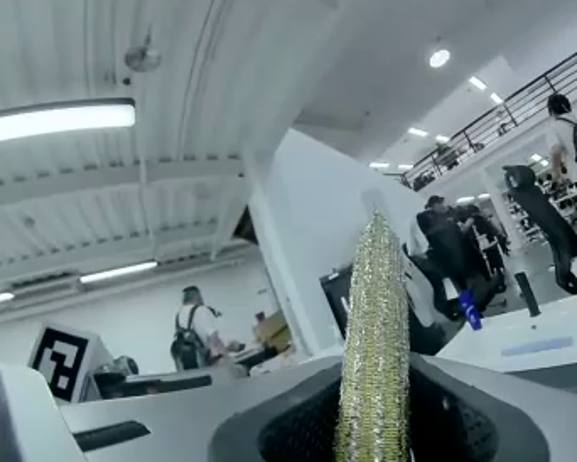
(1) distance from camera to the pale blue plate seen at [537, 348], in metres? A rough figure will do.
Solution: 0.5 meters
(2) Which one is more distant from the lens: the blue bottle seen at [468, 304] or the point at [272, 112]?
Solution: the point at [272, 112]
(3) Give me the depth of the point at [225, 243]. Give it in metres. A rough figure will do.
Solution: 4.7 meters
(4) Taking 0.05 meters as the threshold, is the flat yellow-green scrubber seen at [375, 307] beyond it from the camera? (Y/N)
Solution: Y
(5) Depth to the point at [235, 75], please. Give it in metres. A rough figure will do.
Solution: 1.9 meters
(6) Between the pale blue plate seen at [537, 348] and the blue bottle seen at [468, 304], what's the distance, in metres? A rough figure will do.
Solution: 0.4 meters
